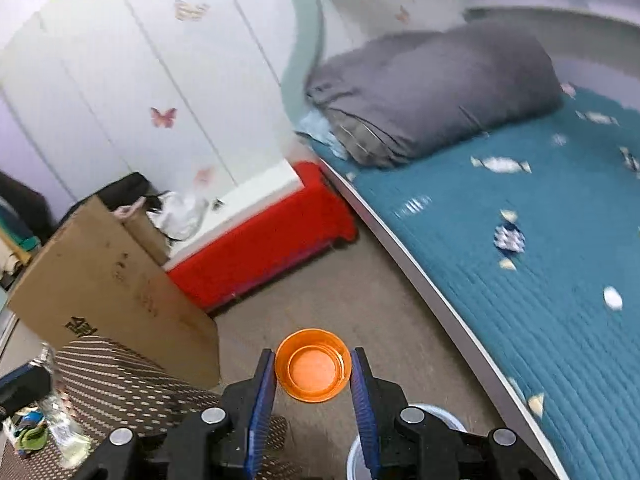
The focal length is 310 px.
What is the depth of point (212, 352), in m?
1.236
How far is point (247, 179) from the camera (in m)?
1.431
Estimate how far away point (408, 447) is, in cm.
6.9
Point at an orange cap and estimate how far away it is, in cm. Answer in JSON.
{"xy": [312, 370], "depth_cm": 12.1}
